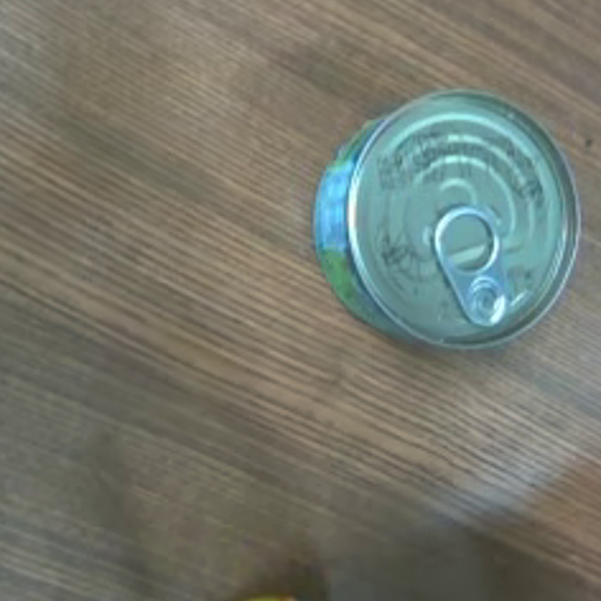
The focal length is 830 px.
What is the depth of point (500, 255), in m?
0.246
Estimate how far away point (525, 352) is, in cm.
28.4
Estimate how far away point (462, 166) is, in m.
0.244
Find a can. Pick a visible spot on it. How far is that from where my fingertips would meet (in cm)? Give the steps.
Where the fingertips would meet: pixel (242, 546), depth ~ 9.5 cm
Can: pixel (444, 212), depth ~ 24.3 cm
Ahead = object depth - fingertip depth = 24.3 - 9.5 = 14.8 cm
Right of the fingertips ~ 5.8 cm
Down from the fingertips ~ -4.6 cm
Total distance = sqrt(ahead**2 + right**2 + down**2) = sqrt(14.8**2 + 5.8**2 + (-4.6)**2) = 16.5 cm
